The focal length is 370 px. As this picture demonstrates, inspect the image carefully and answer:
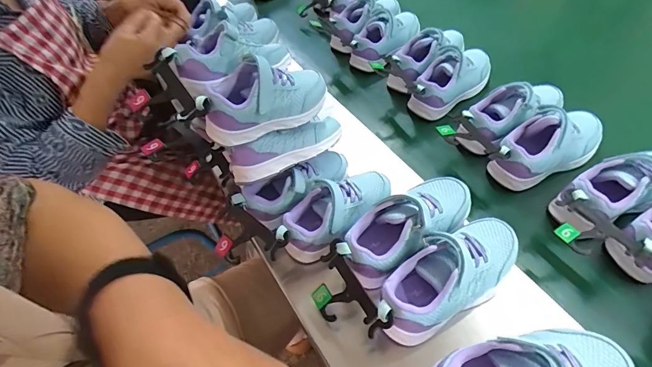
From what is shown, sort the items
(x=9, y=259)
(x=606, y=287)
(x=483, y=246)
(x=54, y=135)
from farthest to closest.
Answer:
(x=54, y=135) > (x=606, y=287) > (x=483, y=246) > (x=9, y=259)

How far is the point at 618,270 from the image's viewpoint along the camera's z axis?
457 mm

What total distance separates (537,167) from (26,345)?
0.54 m

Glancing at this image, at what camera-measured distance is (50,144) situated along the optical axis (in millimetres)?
562

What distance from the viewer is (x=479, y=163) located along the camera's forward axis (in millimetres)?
561

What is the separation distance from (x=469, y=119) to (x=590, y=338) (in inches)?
12.09

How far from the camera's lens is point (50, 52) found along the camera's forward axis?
0.39m

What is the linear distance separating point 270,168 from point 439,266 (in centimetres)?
21.8

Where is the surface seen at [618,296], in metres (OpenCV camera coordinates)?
(0.354, 0.137, 0.452)

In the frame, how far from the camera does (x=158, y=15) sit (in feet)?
2.03

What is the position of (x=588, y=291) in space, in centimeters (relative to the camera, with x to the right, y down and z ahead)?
(32.9, 13.6, 46.9)

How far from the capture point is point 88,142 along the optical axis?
58.3cm

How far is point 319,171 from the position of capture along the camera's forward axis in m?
0.49

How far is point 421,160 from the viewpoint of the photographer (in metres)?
0.60

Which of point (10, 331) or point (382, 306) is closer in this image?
point (10, 331)

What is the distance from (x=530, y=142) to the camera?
1.705 feet

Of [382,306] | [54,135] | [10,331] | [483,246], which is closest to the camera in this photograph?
[10,331]

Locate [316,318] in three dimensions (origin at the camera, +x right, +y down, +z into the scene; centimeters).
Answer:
(-1.1, 15.9, 43.8)

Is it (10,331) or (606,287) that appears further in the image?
(606,287)

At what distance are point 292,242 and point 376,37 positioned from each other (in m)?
0.45

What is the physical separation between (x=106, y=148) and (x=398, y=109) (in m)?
0.49

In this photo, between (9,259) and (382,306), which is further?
(382,306)

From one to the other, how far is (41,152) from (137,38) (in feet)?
0.74
